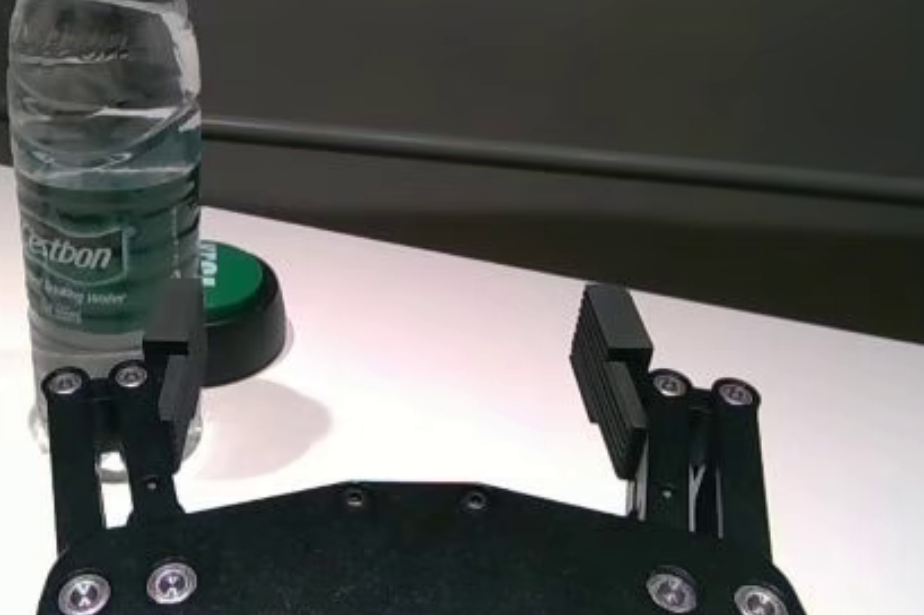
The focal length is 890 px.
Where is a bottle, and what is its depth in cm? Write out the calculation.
Location: (105, 75)
Endpoints: (12, 127), (199, 116)
Span in pixels = √((199 - 12)² + (127 - 116)²) = 187 px
Real span ≈ 5.7 cm
Depth = focal length × real span / span in pixels = 890 × 5.7 / 187 = 27.1 cm
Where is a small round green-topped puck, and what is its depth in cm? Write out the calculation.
Location: (240, 283)
Endpoints: (241, 250), (247, 376)
Span in pixels = √((247 - 241)² + (376 - 250)²) = 126 px
Real span ≈ 5.9 cm
Depth = focal length × real span / span in pixels = 890 × 5.9 / 126 = 41.7 cm
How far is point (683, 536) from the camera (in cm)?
11.1
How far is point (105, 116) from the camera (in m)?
0.265
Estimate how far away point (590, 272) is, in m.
0.975
